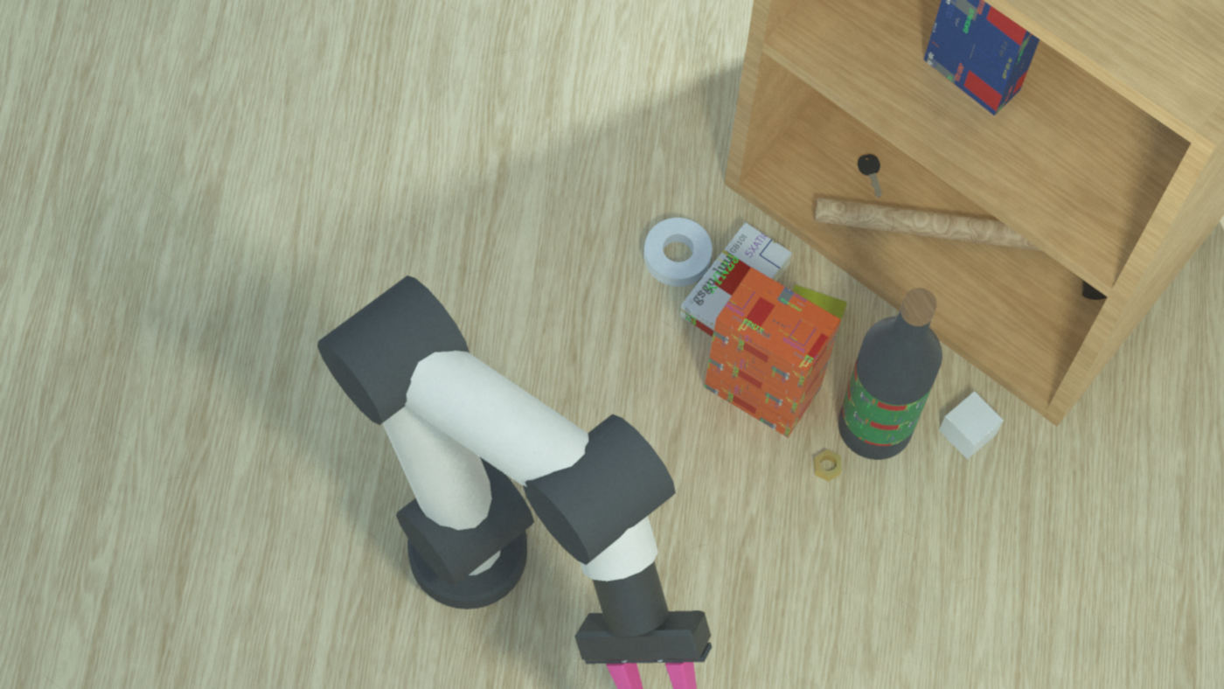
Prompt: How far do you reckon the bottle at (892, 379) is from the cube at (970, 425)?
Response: 0.19 m.

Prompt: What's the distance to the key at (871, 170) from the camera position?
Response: 2.48 m.

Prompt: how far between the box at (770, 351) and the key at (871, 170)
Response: 0.33 m.

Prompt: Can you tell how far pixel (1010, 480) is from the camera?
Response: 2.37 m.

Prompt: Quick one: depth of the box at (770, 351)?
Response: 2.23 m.

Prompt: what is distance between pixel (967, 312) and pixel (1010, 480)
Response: 0.18 m.

